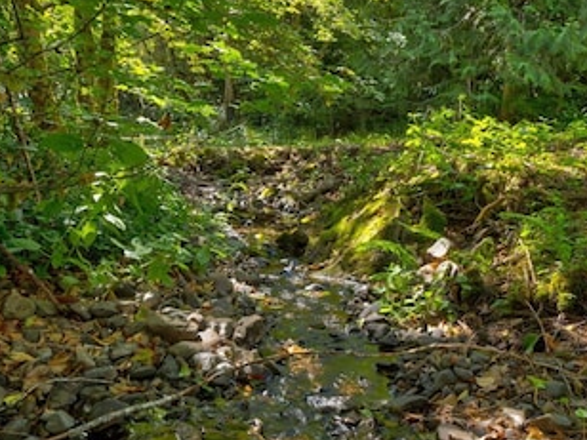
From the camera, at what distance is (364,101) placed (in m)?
14.0

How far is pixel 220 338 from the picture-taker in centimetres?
395

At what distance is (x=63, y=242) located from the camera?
412 cm

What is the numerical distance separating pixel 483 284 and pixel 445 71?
9810 millimetres

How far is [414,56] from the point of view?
1181 centimetres

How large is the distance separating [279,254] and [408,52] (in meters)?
7.28

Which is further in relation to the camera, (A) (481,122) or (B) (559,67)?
(B) (559,67)

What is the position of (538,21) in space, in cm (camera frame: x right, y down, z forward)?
(498, -402, 1053)

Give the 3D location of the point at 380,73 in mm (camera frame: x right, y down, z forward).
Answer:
(2136, -3597, 13015)

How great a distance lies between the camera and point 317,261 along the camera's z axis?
605cm

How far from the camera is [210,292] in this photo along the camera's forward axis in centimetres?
490

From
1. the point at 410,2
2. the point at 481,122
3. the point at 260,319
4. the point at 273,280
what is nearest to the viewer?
the point at 260,319

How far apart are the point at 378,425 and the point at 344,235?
321cm

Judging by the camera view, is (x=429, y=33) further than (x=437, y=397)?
Yes

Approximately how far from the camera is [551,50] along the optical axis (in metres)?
9.73

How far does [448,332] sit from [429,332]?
0.47ft

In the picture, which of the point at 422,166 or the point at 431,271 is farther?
the point at 422,166

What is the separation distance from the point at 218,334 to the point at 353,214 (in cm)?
288

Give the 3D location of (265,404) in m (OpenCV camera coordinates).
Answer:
(-0.15, 1.04, 3.34)

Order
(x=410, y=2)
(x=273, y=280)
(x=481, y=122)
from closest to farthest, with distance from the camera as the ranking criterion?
(x=273, y=280) < (x=481, y=122) < (x=410, y=2)

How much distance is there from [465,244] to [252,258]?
7.92 feet

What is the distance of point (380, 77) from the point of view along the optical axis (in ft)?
42.9

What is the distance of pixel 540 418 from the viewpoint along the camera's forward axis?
8.99ft
